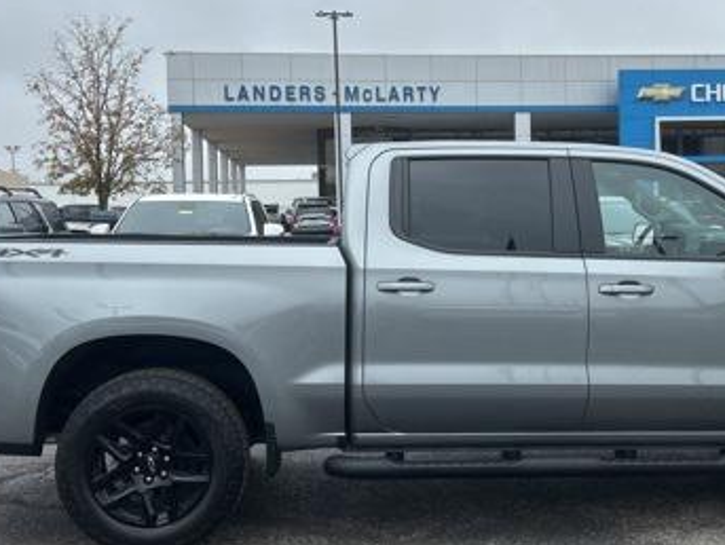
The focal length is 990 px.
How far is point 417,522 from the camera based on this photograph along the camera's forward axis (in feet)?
16.8

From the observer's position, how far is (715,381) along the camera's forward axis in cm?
452

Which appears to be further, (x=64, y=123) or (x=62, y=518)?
(x=64, y=123)

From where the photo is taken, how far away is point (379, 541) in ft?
15.9

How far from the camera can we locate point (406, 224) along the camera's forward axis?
4.71m

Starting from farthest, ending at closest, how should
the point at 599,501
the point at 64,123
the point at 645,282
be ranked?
the point at 64,123 → the point at 599,501 → the point at 645,282

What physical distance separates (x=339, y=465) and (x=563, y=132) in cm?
4557

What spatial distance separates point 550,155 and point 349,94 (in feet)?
112

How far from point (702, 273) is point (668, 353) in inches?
16.2

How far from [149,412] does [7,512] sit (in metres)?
1.37

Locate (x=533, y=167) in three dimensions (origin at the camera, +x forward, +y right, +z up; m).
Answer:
(4.77, 0.83, 0.51)

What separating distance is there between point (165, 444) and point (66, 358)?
1.95 ft

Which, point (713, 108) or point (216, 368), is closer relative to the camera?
point (216, 368)

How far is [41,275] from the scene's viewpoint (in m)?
4.66

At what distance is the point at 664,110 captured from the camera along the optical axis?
37.0 meters

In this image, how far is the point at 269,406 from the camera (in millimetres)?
4630

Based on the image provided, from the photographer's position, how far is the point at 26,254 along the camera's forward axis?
15.4 feet

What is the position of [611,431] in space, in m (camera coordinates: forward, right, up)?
(4.61, 1.18, -0.75)

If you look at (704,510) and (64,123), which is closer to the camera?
(704,510)

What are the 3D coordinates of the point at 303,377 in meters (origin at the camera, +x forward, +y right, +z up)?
(4.60, -0.26, -0.47)

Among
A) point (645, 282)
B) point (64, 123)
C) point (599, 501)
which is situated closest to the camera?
point (645, 282)

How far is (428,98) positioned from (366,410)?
34.6 meters

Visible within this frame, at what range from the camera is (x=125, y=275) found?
462 centimetres
